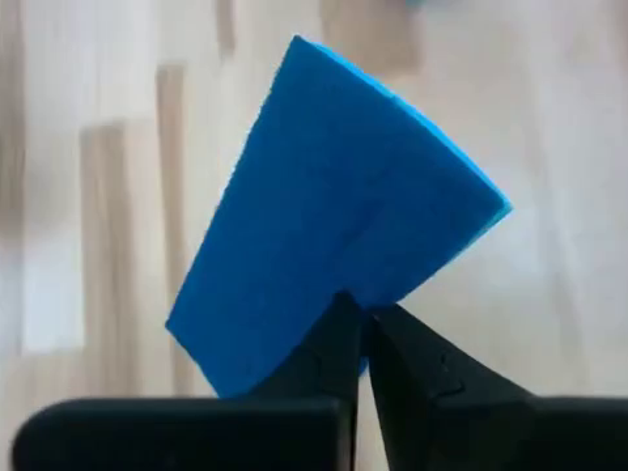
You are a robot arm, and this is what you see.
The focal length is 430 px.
(1) What's the depth of the spot at [512, 335] in this frame (cm)? Tell me briefly.
Solution: It's about 18.4 cm away.
(2) Camera distance of the spot at [368, 181] (cm)? Tell me briefly.
Solution: That's 9.5 cm.
(3) How much distance separates the camera from the spot at [246, 221] (cm)? Tell me briefly.
Solution: The camera is 11.6 cm from the spot at [246, 221].
(4) In this picture, how far from the camera is the spot at [469, 391] (cm)? Tell me briefly.
Solution: The depth is 5.9 cm.
(5) Would the spot at [573, 319] be farther from the viewpoint than the spot at [178, 21]? (Y/N)
Solution: N
(6) Looking at this photo, what's the depth of the spot at [538, 348] (cm)? Tell me briefly.
Solution: 18.2 cm from the camera.
(7) Distance of the spot at [368, 181] relative to the spot at [573, 319] (cm)? Tell me briefly.
Solution: I get 14.1 cm.
